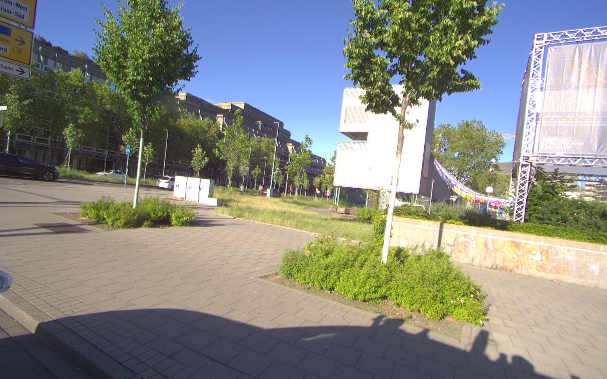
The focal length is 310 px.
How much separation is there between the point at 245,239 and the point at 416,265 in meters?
4.13

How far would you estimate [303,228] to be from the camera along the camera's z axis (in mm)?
10829

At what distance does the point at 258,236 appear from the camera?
8434 millimetres

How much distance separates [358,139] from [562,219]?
27.8 metres

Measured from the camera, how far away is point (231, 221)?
1087 cm

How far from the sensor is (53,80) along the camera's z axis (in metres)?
47.4

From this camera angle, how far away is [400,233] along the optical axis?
28.5ft

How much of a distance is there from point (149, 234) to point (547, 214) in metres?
15.4

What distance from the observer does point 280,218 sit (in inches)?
478

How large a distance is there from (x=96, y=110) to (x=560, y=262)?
62557 mm

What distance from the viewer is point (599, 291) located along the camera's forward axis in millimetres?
6572

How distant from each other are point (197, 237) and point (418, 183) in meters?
27.9

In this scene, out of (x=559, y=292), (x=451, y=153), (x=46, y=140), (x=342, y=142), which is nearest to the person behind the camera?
(x=559, y=292)

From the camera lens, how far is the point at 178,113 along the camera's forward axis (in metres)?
9.33

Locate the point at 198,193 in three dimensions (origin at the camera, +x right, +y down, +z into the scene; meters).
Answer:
(-6.52, -0.24, 19.18)

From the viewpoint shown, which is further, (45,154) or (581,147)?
(45,154)

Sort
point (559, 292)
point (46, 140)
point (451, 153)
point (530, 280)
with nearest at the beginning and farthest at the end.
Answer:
1. point (559, 292)
2. point (530, 280)
3. point (46, 140)
4. point (451, 153)

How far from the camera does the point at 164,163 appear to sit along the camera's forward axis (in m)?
79.2

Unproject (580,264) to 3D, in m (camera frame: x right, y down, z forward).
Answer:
(6.10, 1.43, 6.90)

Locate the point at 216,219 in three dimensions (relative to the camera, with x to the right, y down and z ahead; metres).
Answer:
(-3.14, 0.73, 11.08)

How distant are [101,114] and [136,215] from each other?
184 feet

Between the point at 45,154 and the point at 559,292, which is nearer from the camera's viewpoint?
the point at 559,292

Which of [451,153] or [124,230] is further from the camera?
[451,153]
